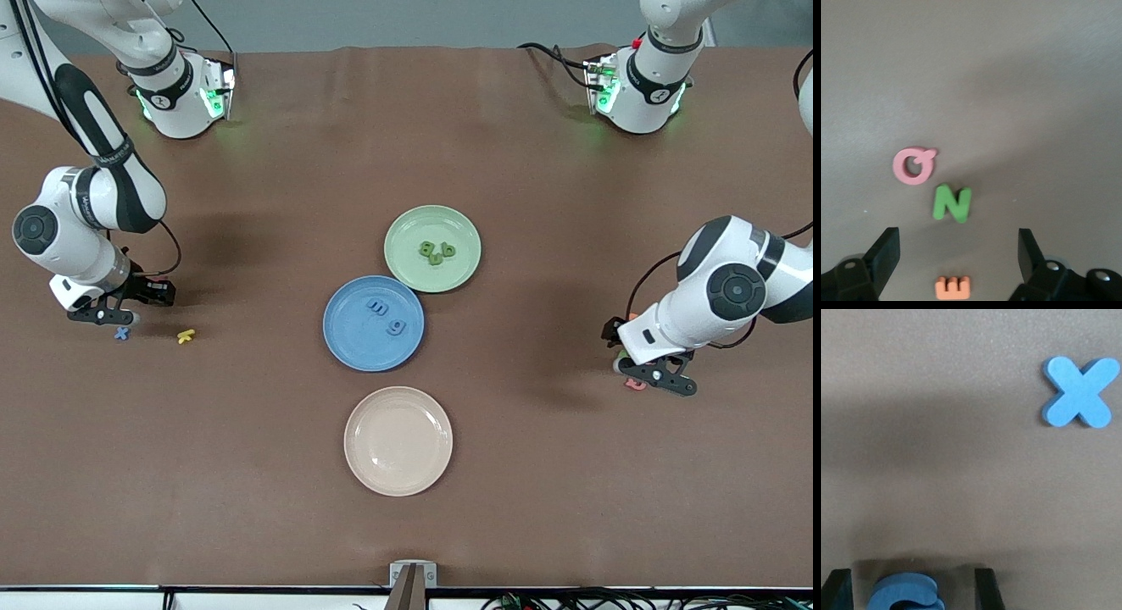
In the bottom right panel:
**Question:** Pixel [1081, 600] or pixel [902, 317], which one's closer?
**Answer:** pixel [902, 317]

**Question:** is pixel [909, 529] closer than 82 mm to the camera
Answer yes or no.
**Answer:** No.

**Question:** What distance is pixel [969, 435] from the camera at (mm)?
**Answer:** 148

